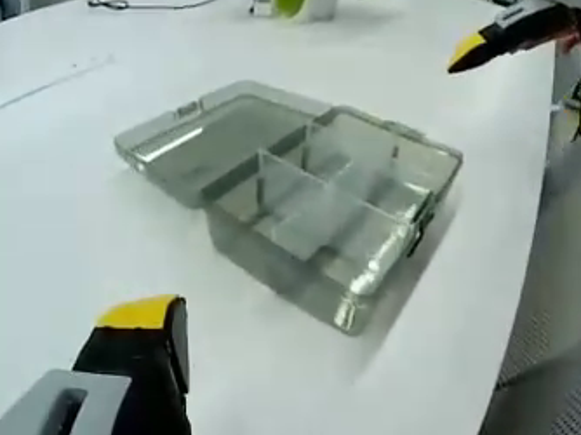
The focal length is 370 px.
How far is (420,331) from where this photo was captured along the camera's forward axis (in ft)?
0.664

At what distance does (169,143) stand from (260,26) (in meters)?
0.441

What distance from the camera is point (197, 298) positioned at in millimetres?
217

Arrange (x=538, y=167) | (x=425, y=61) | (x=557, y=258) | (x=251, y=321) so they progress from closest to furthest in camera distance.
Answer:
(x=251, y=321) < (x=557, y=258) < (x=538, y=167) < (x=425, y=61)

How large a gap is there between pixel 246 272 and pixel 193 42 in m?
0.453

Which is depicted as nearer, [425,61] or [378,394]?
[378,394]

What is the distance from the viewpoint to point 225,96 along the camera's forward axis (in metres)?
0.346

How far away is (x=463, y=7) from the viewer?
1.079 m

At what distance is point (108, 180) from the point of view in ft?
0.942

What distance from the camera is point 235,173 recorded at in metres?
0.237

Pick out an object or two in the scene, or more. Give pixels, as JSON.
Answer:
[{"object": "clear plastic box", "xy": [298, 195]}]

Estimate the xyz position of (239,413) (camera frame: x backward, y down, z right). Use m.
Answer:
(-0.168, 0.100, -0.032)

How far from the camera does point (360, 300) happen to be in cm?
16.9

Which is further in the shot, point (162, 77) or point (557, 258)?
point (162, 77)

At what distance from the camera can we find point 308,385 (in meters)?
0.180

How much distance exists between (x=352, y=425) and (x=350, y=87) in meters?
0.393

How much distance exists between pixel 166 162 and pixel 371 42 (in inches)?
19.43

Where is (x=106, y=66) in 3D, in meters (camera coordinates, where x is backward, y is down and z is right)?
(-0.455, -0.193, -0.280)
